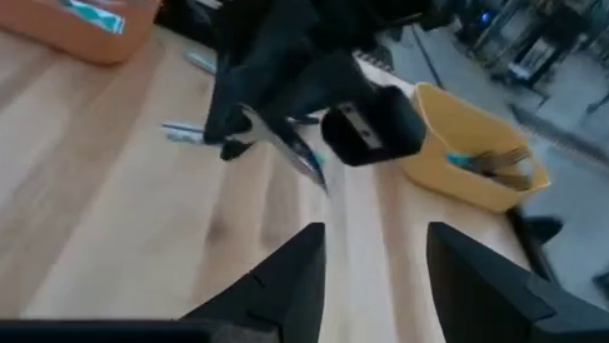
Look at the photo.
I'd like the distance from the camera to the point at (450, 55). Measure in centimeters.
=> 394.3 centimeters
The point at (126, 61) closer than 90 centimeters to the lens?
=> yes
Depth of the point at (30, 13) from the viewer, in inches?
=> 14.9 inches
